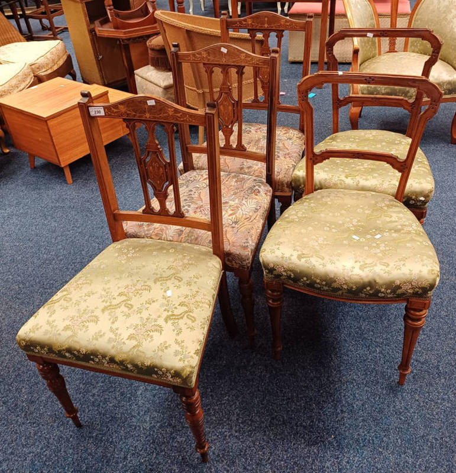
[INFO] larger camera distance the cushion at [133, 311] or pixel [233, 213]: Pixel [233, 213].
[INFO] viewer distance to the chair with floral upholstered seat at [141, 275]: 1.61m.
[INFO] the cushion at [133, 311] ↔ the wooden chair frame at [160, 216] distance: 0.28m.
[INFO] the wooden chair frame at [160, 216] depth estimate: 1.69m.
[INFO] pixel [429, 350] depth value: 1.89m.
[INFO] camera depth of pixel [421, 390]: 1.79m.
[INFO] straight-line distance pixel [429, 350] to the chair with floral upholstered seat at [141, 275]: 0.88m.
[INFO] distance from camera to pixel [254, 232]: 1.80m.
